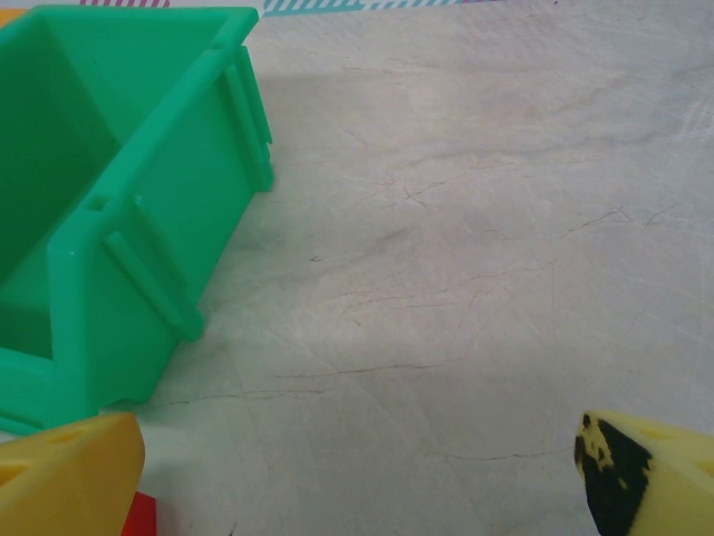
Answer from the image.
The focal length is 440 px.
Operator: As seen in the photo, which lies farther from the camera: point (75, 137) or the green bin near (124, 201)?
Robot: point (75, 137)
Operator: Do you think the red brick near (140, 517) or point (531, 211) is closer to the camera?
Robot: the red brick near (140, 517)
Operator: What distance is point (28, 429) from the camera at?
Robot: 132 millimeters
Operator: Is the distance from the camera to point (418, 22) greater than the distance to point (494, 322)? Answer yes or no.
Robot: yes
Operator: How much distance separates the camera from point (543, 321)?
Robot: 174 millimeters
